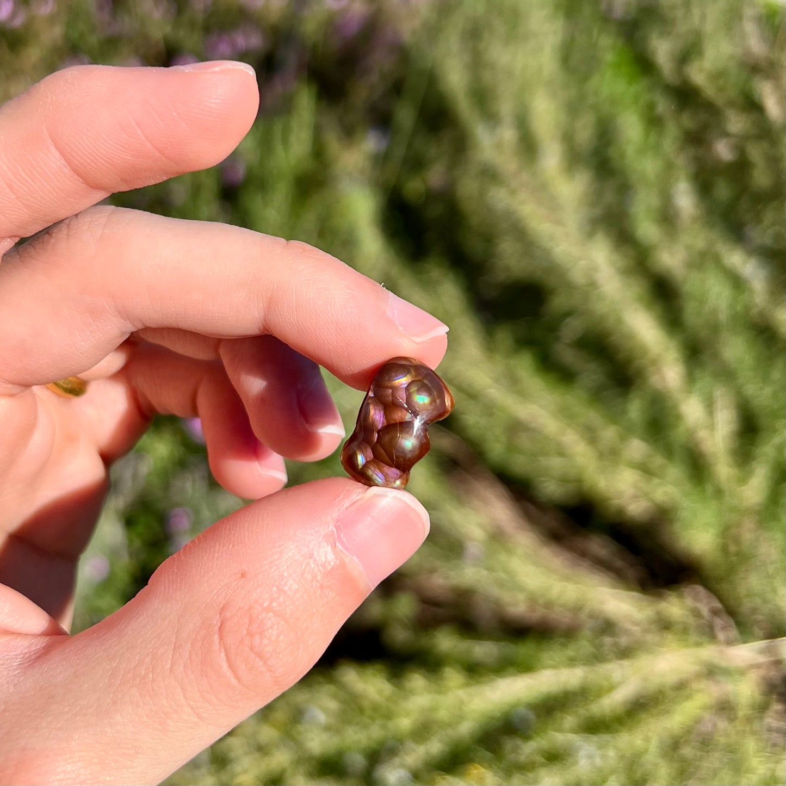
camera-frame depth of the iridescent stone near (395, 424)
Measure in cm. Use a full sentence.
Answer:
The iridescent stone near (395, 424) lies at roughly 17.2 cm from the camera.
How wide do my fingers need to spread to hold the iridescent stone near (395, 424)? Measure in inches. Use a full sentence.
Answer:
The iridescent stone near (395, 424) measures 0.5 in across.
